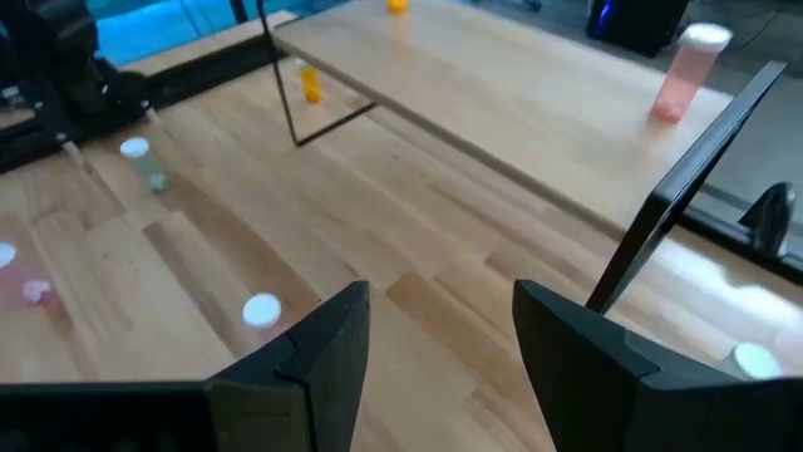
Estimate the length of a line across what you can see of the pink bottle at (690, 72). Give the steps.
Real size: about 2.5 cm
Edges: (673, 62), (704, 81)
Size in the image = sqrt((704 - 673)^2 + (81 - 62)^2) = 36 px
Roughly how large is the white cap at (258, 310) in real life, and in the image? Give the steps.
Real size: about 2.8 cm
Edges: (242, 310), (280, 310)
Size in the image = 280 - 242 = 38 px
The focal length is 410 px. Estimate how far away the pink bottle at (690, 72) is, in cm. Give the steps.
Depth = focal length * real size / size in the image = 410 * 2.5 / 36 = 28.5 cm
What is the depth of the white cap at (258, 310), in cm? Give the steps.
Depth = focal length * real size / size in the image = 410 * 2.8 / 38 = 30.2 cm
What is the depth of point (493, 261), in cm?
40.8
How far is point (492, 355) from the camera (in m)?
0.34
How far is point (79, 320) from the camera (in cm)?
36.8
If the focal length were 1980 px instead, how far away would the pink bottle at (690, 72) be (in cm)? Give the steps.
Depth = focal length * real size / size in the image = 1980 * 2.5 / 36 = 137.5 cm
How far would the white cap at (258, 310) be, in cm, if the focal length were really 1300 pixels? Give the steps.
Depth = focal length * real size / size in the image = 1300 * 2.8 / 38 = 95.8 cm
